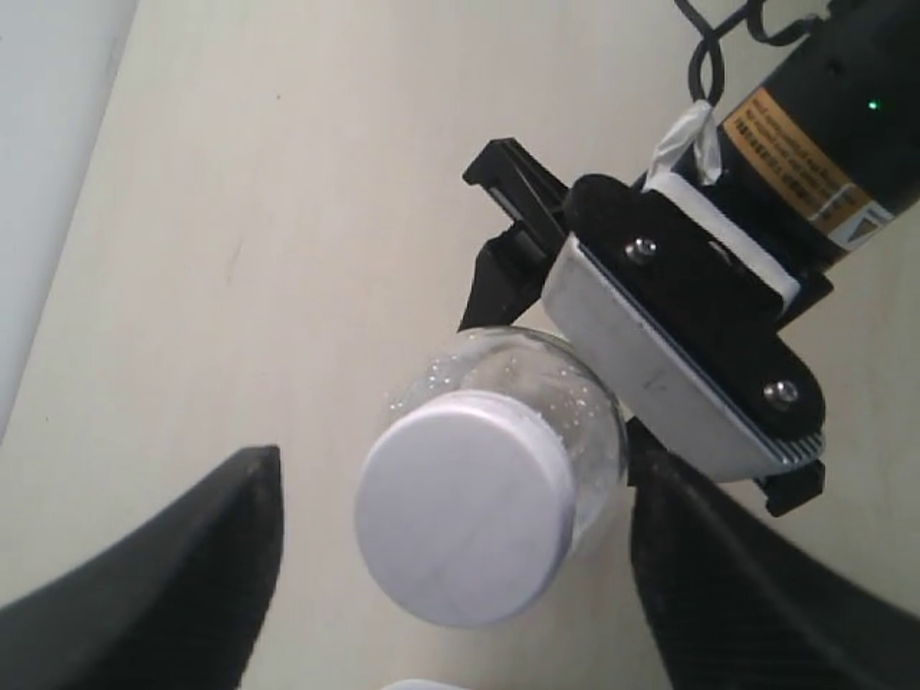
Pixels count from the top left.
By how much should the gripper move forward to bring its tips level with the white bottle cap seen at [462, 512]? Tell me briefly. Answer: 0.4 inches ahead.
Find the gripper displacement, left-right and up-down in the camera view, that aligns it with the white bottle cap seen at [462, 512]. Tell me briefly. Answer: I'd say 0.0 inches left and 0.4 inches down.
